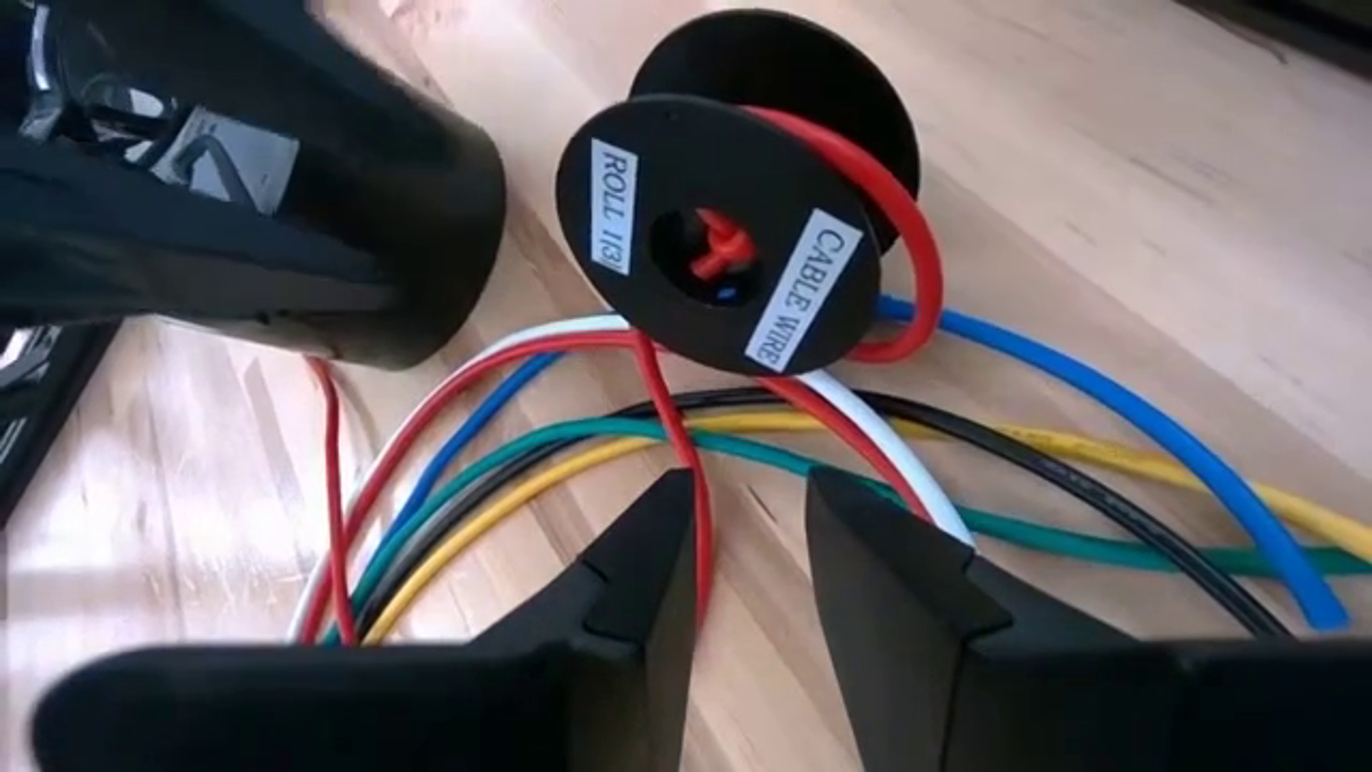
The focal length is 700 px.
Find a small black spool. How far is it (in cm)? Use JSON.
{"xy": [678, 149], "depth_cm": 12.0}
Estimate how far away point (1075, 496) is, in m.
0.132
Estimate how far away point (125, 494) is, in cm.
39.8
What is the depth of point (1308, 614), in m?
0.108
